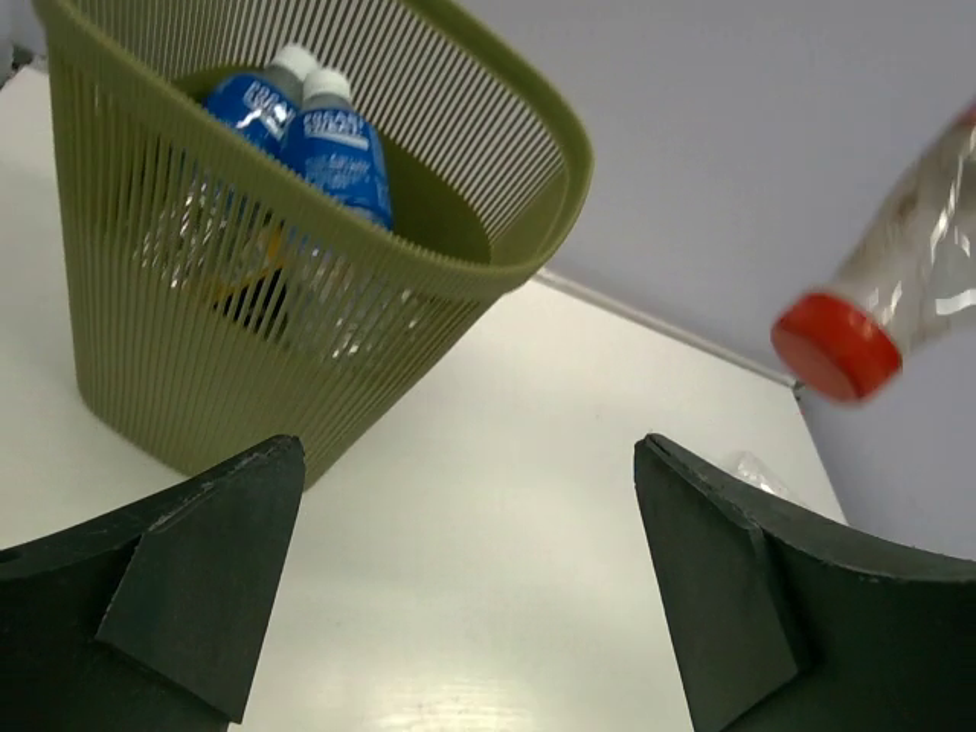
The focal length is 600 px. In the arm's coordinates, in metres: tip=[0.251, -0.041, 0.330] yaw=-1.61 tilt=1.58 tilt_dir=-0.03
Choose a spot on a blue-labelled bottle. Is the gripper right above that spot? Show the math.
Blue-labelled bottle: at (333, 148)
Going straight down, the gripper lands at: (225, 691)
Offset right in the picture ≈ -0.048 m, ignoring height (the point only appears right of the landing spot because of the viewpoint)
Offset up in the picture ≈ 0.222 m
Picture right, in the arm's axes = (cos(yaw), sin(yaw)) = (cos(-1.61), sin(-1.61)) = (-0.039, -0.999)
Picture up, in the arm's axes = (-sin(yaw), cos(yaw)) = (0.999, -0.039)
Move = offset right × picture right + offset up × picture up = -0.048 × (-0.039, -0.999) + 0.222 × (0.999, -0.039) = (0.224, 0.039) m
New position = tip + move = (0.251, -0.041) + (0.224, 0.039) = (0.475, -0.002) m
Distance to move = √(0.224² + 0.039²) = 0.227 m
Lined up (within 0.02 m)? 0.227 ≥ 0.02, so no
